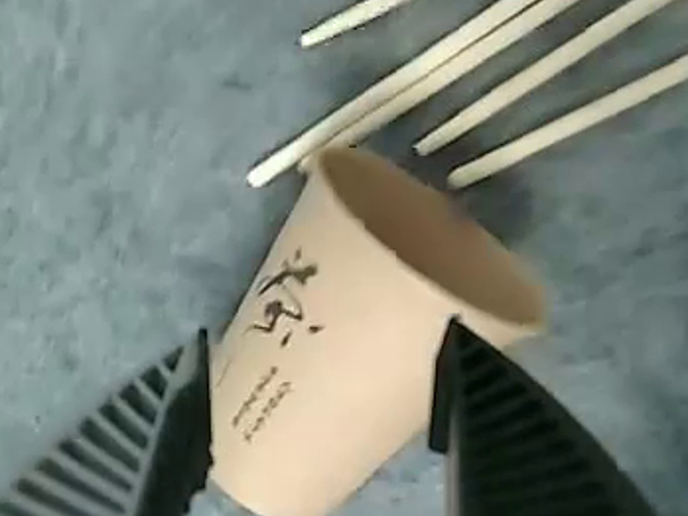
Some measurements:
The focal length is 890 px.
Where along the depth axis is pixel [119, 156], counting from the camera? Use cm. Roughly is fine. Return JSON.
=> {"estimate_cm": 29}
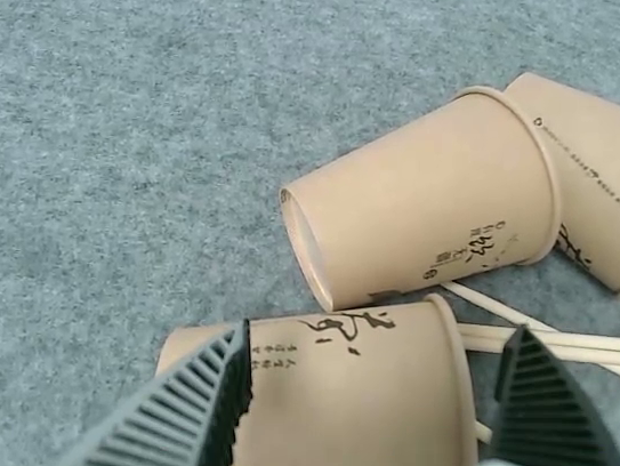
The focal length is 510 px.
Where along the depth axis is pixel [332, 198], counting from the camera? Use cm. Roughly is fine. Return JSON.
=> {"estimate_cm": 17}
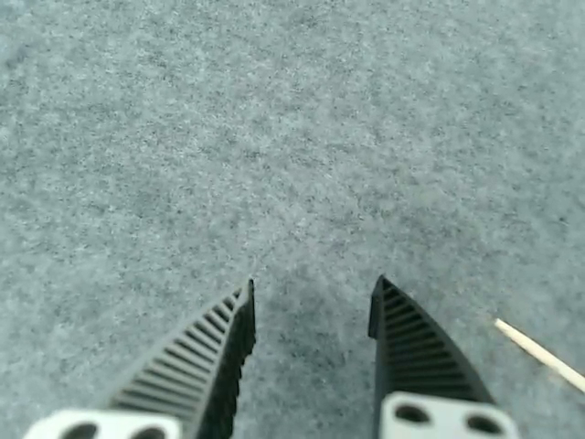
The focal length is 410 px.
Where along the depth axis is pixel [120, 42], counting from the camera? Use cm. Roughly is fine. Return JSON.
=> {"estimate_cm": 20}
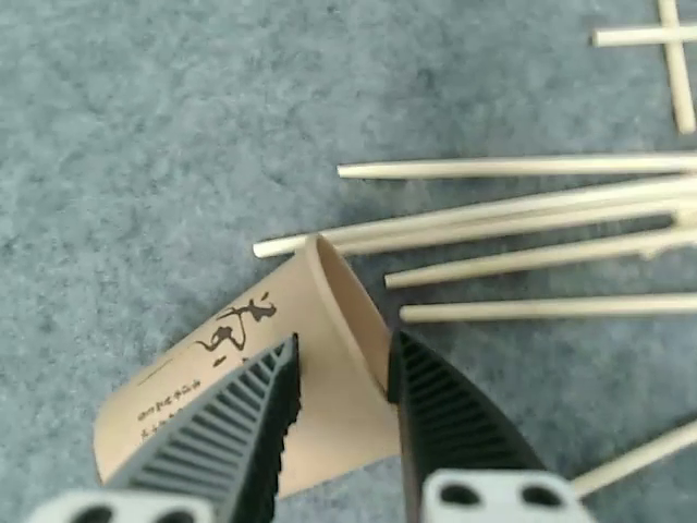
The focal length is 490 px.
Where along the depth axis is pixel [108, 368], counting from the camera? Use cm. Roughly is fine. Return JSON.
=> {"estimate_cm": 19}
